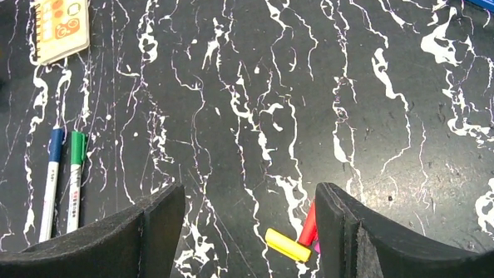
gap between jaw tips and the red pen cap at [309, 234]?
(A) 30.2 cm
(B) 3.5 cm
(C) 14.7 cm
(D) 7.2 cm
C
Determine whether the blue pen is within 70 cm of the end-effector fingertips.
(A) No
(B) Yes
B
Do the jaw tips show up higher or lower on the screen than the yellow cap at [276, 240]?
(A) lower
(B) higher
B
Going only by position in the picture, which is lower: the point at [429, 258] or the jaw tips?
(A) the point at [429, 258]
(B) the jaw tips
A
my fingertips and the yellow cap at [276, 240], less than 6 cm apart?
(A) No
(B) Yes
A
